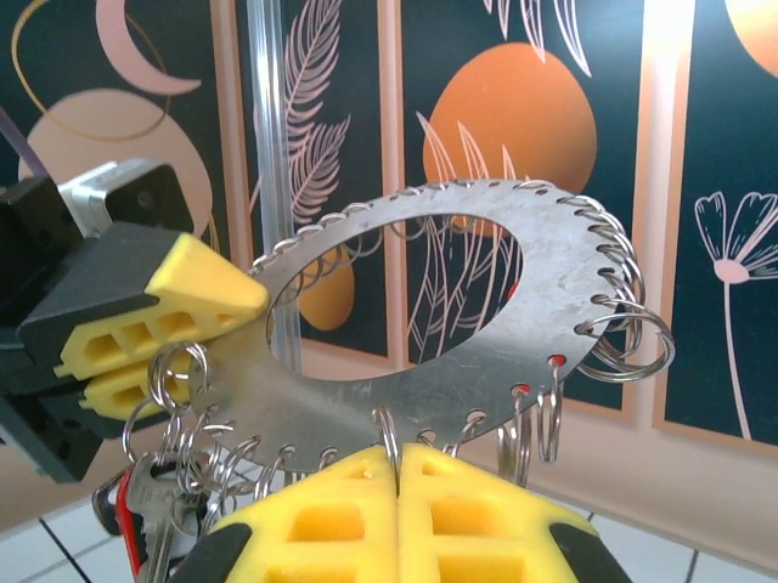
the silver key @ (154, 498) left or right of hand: Left
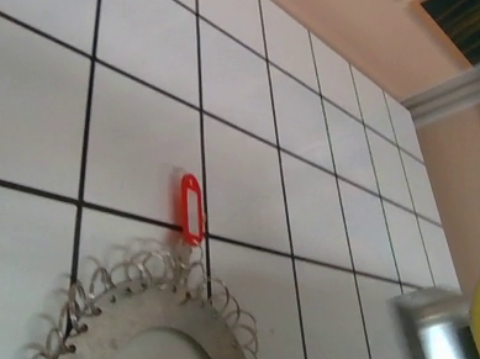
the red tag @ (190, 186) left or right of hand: Left
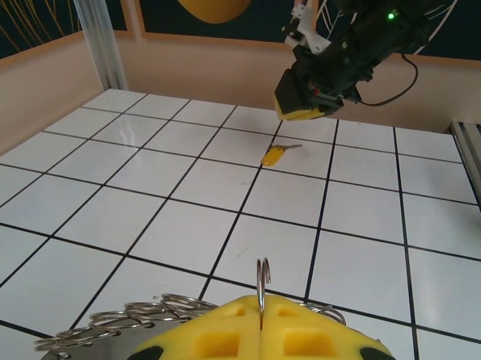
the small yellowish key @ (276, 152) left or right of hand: Right
